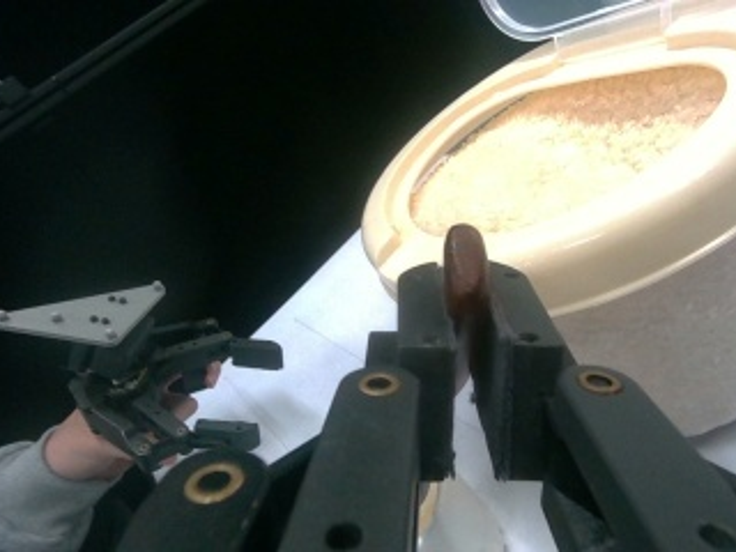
Quick check: how far is the point at (3, 300) from the point at (196, 152)?
A: 254 mm
B: 471 mm
B: 471 mm
Which is the closer of the two, the point at (238, 433) or the point at (196, 152)?
A: the point at (238, 433)
B: the point at (196, 152)
A: the point at (238, 433)
What distance separates the point at (238, 433) from the point at (8, 65)?
A: 1599 mm
B: 601 mm
C: 980 mm
D: 2606 mm
C: 980 mm
What is the Euclidean distance between the point at (5, 143) and the point at (51, 104)?
A: 226 mm
B: 108 mm
C: 51 mm
B: 108 mm
Tell me the distance from the viewpoint to the point at (3, 300).
A: 1027 mm
B: 1570 mm
A: 1027 mm
